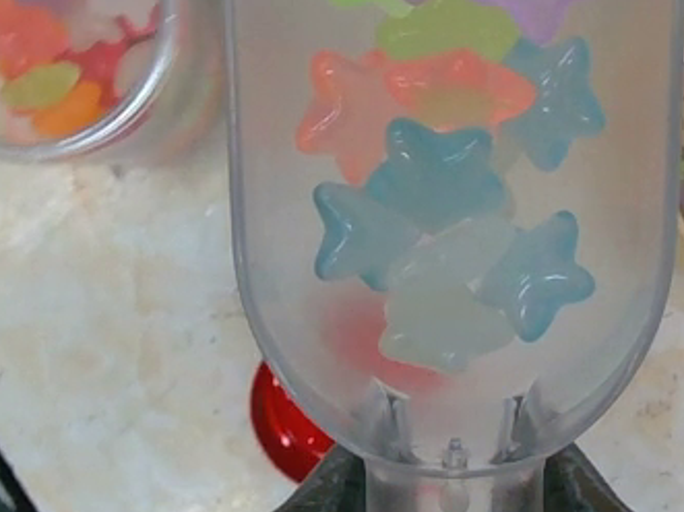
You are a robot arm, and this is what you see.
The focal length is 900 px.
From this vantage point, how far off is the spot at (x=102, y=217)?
30.9 centimetres

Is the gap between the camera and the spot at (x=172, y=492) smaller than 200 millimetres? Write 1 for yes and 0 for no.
0

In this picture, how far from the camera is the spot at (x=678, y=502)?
32.4 centimetres

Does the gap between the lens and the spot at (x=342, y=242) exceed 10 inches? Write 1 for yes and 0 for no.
0

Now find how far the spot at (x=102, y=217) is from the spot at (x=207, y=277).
3.8 centimetres

